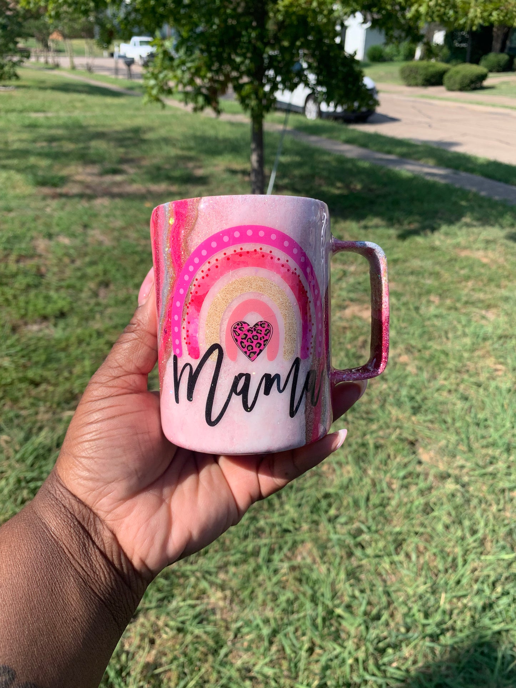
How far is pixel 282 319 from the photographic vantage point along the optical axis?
1.24 m

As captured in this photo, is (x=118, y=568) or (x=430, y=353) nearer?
(x=118, y=568)

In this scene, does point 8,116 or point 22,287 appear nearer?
point 22,287

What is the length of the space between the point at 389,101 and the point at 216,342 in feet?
66.1

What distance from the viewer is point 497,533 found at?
2.34m

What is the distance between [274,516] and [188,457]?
870 millimetres

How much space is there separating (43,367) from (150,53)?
3.88 metres

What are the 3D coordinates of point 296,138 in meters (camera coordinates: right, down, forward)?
(0.75, -4.02, 9.99)

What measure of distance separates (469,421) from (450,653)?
136cm

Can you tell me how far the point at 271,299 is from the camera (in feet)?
4.03

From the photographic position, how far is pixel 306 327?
1287 millimetres

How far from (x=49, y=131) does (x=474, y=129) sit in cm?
1023

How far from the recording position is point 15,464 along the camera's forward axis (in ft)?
8.18

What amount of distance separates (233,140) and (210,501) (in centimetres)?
858

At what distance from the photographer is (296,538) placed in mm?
2309

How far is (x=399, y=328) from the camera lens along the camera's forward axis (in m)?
3.77

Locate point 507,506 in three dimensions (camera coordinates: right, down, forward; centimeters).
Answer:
(121, 79, 247)

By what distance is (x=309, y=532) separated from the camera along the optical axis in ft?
7.68

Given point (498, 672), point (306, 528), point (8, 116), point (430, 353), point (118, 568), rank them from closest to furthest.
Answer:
point (118, 568)
point (498, 672)
point (306, 528)
point (430, 353)
point (8, 116)

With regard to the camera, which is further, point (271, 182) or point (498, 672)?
point (271, 182)

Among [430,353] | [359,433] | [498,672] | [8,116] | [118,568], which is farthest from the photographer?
[8,116]

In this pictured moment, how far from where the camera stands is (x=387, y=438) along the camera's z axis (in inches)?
111

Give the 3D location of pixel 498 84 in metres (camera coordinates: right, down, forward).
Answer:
(10.28, -11.10, 21.80)
